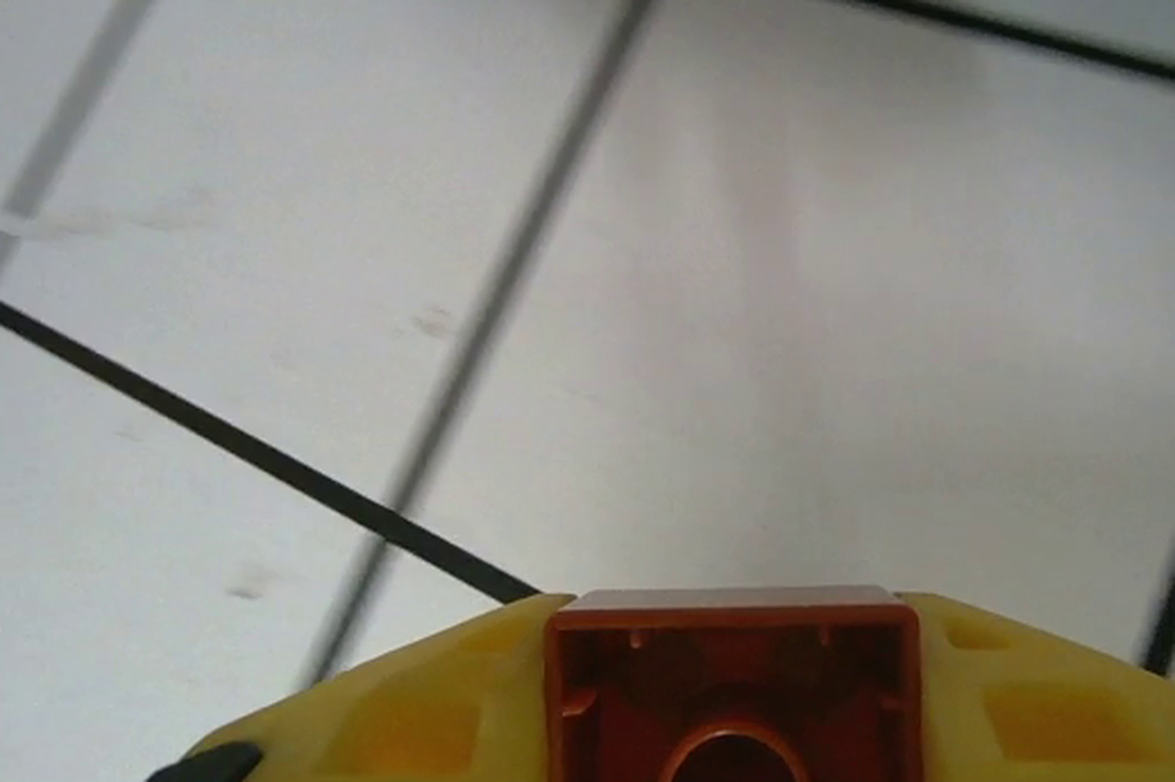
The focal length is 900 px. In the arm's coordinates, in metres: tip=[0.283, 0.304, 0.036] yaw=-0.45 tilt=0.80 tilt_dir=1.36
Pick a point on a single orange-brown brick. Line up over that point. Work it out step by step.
Single orange-brown brick: at (736, 660)
Going straight down, the gripper lands at: (731, 648)
Error right in the picture ~ 0.004 m
Error up in the picture ~ 0.000 m
Picture right, in the arm's axes = (cos(yaw), sin(yaw)) = (cos(-0.45), sin(-0.45)) = (0.900, -0.435)
Picture up, in the arm's axes = (-sin(yaw), cos(yaw)) = (0.435, 0.900)
Move = error right * picture right + error up * picture up = 0.004 * (0.900, -0.435) + 0.000 * (0.435, 0.900) = (0.004, -0.002) m
New position = tip + move = (0.283, 0.304) + (0.004, -0.002) = (0.287, 0.302) m
Distance to move = sqrt(0.004**2 + (-0.002)**2) = 0.004 m
Already lined up (within 0.02 m)? 0.004 < 0.02, so yes
